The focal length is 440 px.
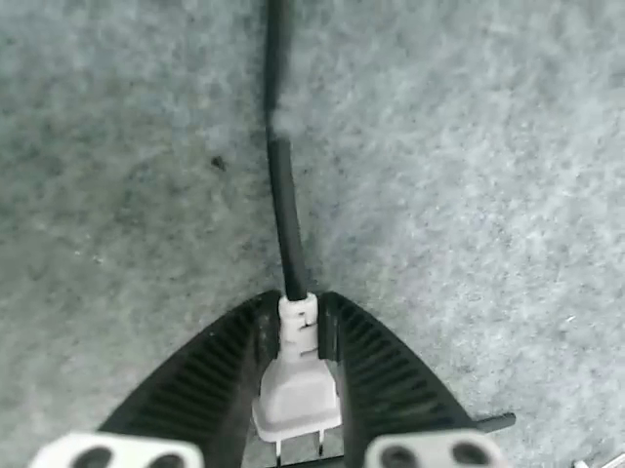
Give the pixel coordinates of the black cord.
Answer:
(282, 196)

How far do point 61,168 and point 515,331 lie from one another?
5.35 inches

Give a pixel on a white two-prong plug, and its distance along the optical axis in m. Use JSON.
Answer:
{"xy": [297, 391], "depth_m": 0.112}

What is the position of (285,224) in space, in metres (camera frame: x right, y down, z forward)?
(-0.009, -0.002, 0.103)

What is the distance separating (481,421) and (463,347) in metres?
0.032

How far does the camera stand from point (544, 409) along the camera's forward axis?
16.2 cm

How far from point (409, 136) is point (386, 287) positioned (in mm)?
42

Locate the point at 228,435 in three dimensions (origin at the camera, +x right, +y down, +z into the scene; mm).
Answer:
(-19, 39, 87)

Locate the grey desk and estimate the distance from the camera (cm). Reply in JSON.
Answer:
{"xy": [509, 146], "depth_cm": 12.0}

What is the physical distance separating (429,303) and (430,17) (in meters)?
0.077

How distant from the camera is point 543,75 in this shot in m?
0.116

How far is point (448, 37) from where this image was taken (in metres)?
0.105

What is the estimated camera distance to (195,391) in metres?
0.088

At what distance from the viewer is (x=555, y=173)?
12.7cm

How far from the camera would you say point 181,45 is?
0.295ft

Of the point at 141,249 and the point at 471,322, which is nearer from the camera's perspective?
the point at 141,249

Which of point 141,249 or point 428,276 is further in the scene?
point 428,276

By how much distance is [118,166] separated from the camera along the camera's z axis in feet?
0.309

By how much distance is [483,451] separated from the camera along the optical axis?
7.2 cm

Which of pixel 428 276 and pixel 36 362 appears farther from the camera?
pixel 428 276
